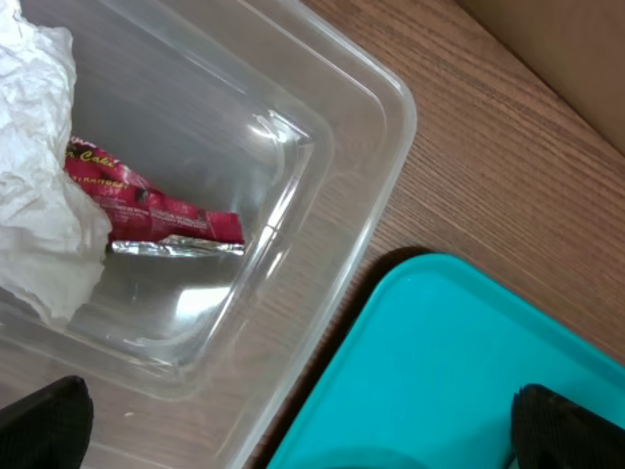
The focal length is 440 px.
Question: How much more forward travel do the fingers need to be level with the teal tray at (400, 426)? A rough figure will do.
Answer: Approximately 15 cm

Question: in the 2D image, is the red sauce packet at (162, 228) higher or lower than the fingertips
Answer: Higher

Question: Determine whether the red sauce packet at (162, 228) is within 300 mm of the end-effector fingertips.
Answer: Yep

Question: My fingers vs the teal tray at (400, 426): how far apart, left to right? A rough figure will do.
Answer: Right 7 cm

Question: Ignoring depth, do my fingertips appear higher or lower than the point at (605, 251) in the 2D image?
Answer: Lower

